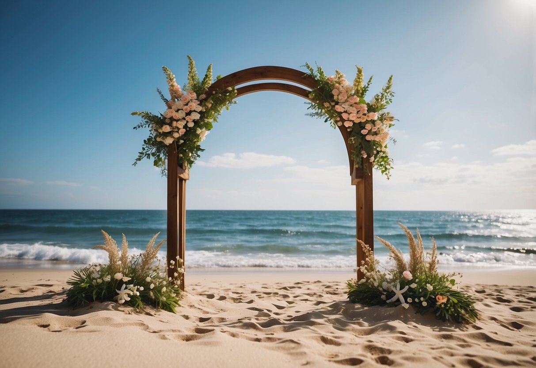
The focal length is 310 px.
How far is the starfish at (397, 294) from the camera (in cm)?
327.1
